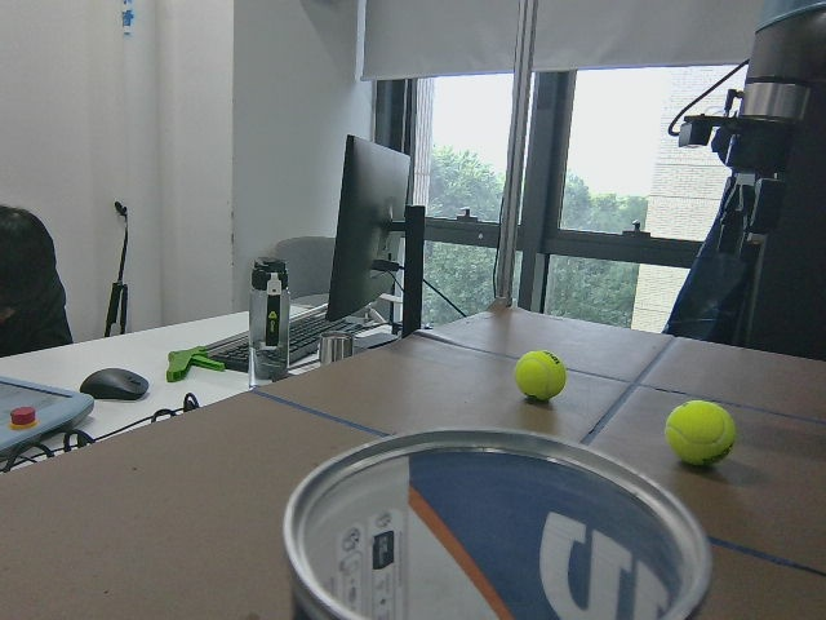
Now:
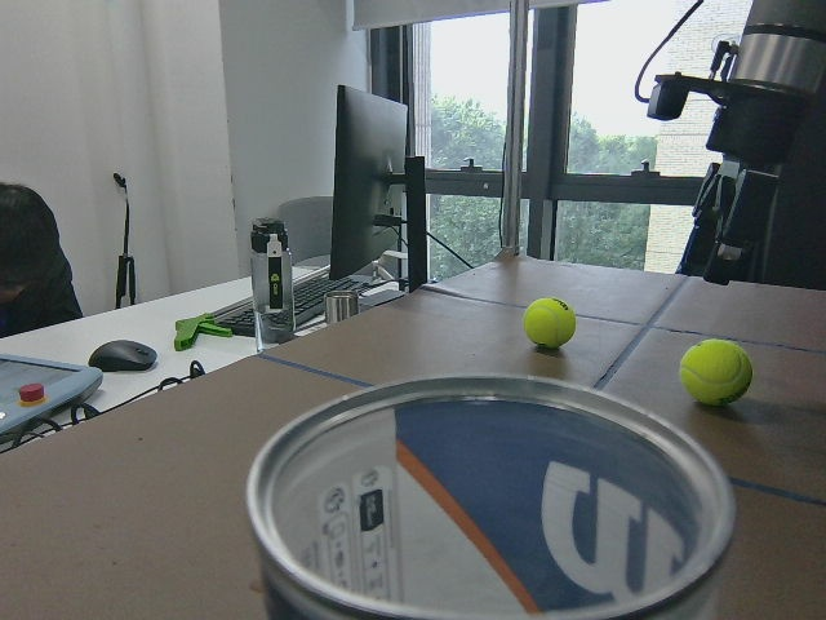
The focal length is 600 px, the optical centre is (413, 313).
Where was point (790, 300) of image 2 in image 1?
[773, 365]
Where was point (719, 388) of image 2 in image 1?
[703, 448]
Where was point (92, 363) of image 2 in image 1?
[83, 390]
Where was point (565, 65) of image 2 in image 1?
[563, 125]
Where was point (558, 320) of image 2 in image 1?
[548, 374]
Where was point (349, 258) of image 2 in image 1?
[346, 301]
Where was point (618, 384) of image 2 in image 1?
[605, 439]
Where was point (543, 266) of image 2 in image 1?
[534, 319]
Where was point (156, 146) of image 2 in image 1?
[160, 178]
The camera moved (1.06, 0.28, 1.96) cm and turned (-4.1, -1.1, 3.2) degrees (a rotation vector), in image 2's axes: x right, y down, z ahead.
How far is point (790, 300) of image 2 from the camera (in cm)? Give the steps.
Same point in image 1: (773, 365)
Lens distortion: small
Corrected for the turn = (773, 365) rotated by (4.1, 1.1, -3.2) degrees = (789, 302)
Parallax in y = 302 - 300 = 2 px, too small to triangulate
Depth ~ 102.0 cm
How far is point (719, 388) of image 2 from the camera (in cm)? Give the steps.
Same point in image 1: (703, 448)
Lens distortion: small
Corrected for the turn = (703, 448) rotated by (4.1, 1.1, -3.2) degrees = (720, 388)
Parallax in x = 720 - 719 = 1 px, too small to triangulate
Depth ~ 59.5 cm
